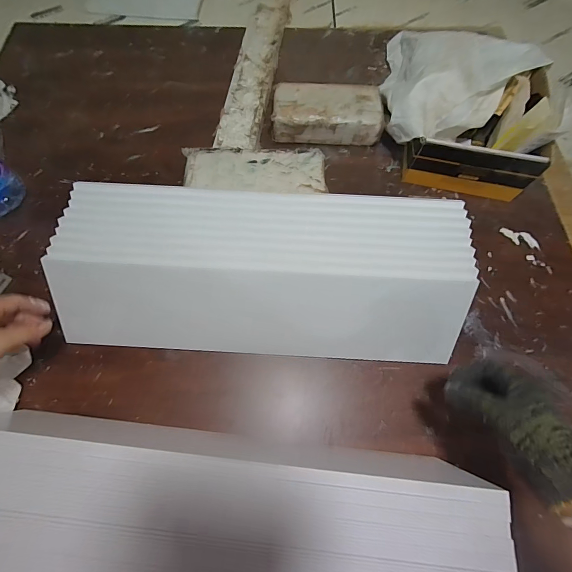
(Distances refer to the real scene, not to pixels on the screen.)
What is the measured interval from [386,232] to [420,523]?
350 mm

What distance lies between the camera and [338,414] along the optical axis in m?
0.48

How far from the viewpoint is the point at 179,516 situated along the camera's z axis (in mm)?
304

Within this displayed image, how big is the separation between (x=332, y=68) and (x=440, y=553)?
88.4 cm

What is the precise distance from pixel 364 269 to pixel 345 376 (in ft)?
0.53

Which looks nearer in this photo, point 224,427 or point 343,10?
point 224,427

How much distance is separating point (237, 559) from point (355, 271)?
371mm

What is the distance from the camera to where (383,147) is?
0.67 meters

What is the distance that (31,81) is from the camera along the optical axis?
70.9cm

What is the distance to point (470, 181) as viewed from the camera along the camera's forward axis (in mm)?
607

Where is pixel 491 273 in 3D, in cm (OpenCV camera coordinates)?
(34.6, -2.3, 57.6)

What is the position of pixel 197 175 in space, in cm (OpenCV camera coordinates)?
(-13.6, -17.0, 48.6)

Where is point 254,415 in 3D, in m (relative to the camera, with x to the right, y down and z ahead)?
(-0.049, 0.189, 0.486)

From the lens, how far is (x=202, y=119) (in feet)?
2.24

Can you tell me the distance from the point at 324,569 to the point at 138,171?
65.8 cm

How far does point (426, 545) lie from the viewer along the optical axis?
32.2 cm

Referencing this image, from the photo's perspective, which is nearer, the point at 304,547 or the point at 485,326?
the point at 304,547

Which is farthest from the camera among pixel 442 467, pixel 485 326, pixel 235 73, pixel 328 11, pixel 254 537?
pixel 328 11

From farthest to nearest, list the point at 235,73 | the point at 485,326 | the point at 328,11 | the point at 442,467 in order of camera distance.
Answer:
the point at 328,11
the point at 235,73
the point at 485,326
the point at 442,467

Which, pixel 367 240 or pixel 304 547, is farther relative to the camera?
pixel 367 240

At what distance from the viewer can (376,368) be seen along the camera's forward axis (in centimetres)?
50.3

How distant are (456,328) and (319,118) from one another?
1.426ft

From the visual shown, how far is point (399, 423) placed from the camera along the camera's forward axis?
0.48 metres
